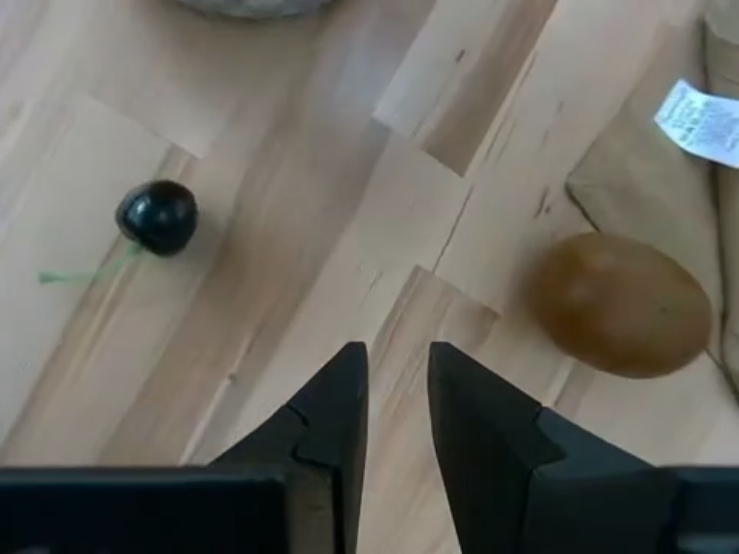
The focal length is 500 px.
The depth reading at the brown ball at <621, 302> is one hundred eighty-three millimetres.
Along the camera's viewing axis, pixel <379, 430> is two hundred five millimetres out.
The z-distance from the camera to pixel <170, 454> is one hundred seventy-nine millimetres.
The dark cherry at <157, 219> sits one hundred fifty-five millimetres from the camera.
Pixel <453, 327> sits two hundred thirteen millimetres from the camera.
